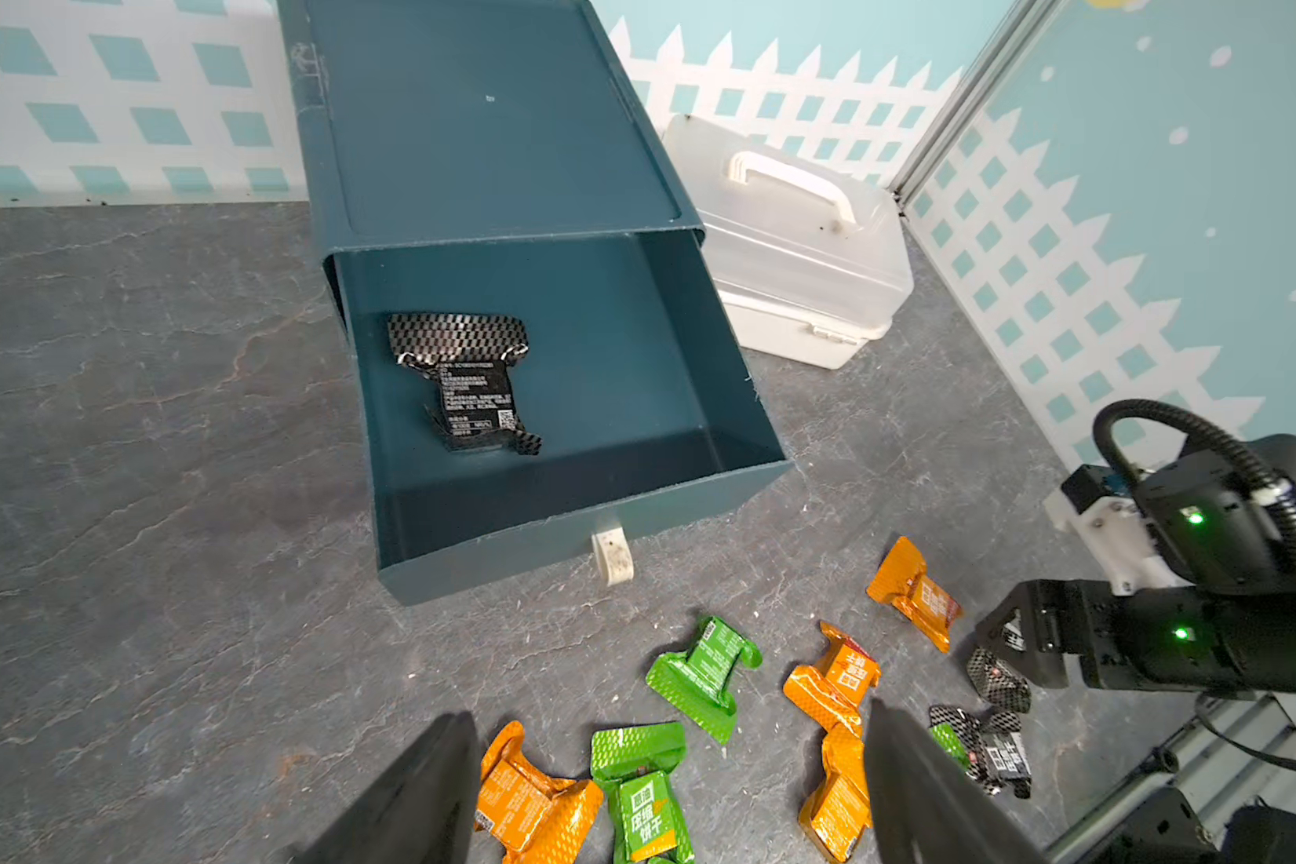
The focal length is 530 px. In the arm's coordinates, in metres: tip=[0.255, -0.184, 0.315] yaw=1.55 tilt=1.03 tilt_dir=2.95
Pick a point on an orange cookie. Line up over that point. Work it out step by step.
Orange cookie: at (533, 807)
Going straight down, the gripper lands at: (541, 775)
Offset right in the picture ≈ -0.004 m
Offset up in the picture ≈ -0.016 m
Picture right, in the arm's axes = (cos(yaw), sin(yaw)) = (cos(1.55), sin(1.55)) = (0.021, 1.000)
Picture up, in the arm's axes = (-sin(yaw), cos(yaw)) = (-1.000, 0.021)
Move = offset right × picture right + offset up × picture up = -0.004 × (0.021, 1.000) + (-0.016) × (-1.000, 0.021) = (0.016, -0.004) m
Goal = tip + move = (0.255, -0.184) + (0.016, -0.004) = (0.271, -0.188) m
Length of the move = √(0.016² + (-0.004)²) = 0.016 m
Lined up already (within 0.02 m)? 0.016 < 0.02, so yes
